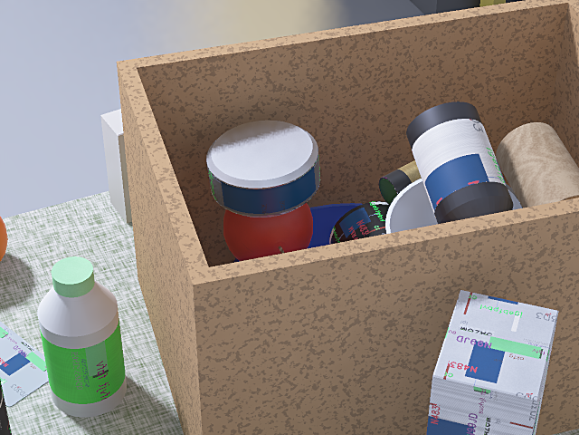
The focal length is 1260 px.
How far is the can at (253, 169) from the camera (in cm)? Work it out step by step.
Real size: about 8.2 cm
Edge pixels: (208, 173), (318, 164)
Size in pixels = sqrt((318 - 208)^2 + (173 - 164)^2) = 110 px
Depth = focal length * real size / size in pixels = 1260 * 8.2 / 110 = 93.9 cm
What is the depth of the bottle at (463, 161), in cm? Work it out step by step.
Real size: about 5.3 cm
Edge pixels: (421, 176), (492, 151)
Size in pixels = sqrt((492 - 421)^2 + (176 - 151)^2) = 75 px
Depth = focal length * real size / size in pixels = 1260 * 5.3 / 75 = 89.0 cm
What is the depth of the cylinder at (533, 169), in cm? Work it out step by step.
Real size: about 4.7 cm
Edge pixels: (509, 184), (567, 151)
Size in pixels = sqrt((567 - 509)^2 + (184 - 151)^2) = 67 px
Depth = focal length * real size / size in pixels = 1260 * 4.7 / 67 = 88.4 cm
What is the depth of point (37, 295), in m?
1.073
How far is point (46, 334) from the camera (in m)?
0.923
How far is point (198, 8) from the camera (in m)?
2.798
